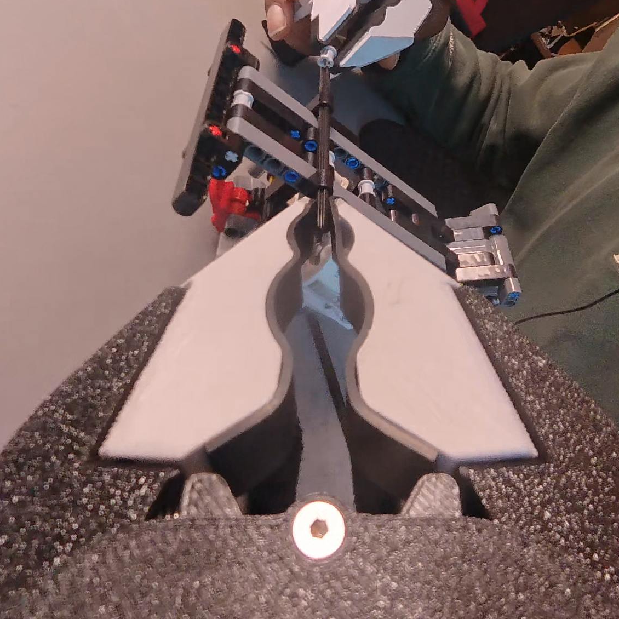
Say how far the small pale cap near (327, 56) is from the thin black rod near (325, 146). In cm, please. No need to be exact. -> 6 cm
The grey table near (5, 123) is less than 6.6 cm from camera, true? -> No
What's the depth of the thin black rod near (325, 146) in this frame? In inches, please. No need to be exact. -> 6 in
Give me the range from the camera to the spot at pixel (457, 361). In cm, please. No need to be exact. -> 8 cm
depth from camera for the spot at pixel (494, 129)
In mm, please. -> 418 mm
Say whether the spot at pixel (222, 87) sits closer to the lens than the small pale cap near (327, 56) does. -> Yes
